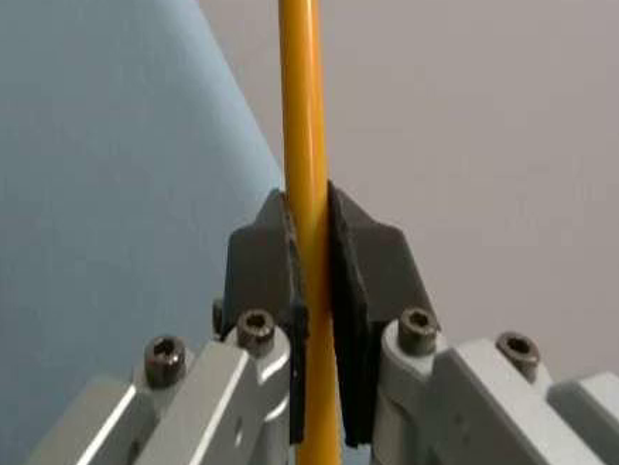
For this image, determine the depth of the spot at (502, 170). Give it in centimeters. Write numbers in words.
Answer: sixty-four centimetres
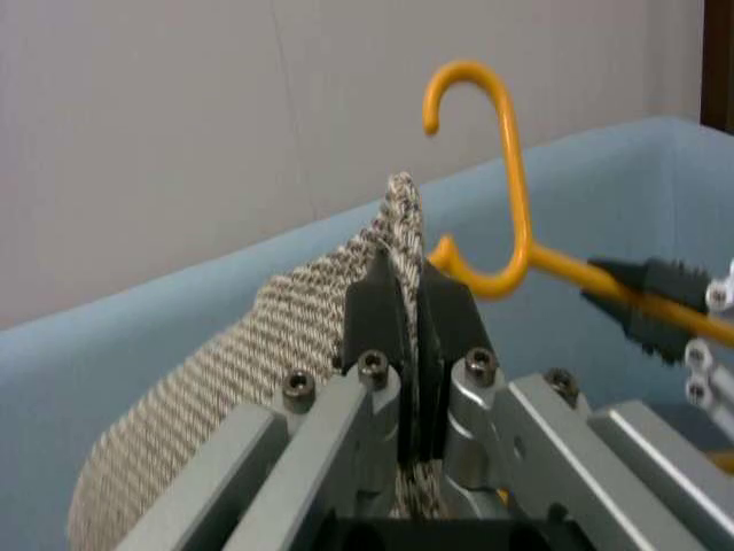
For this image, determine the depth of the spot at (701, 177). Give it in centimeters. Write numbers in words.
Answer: fifty-eight centimetres
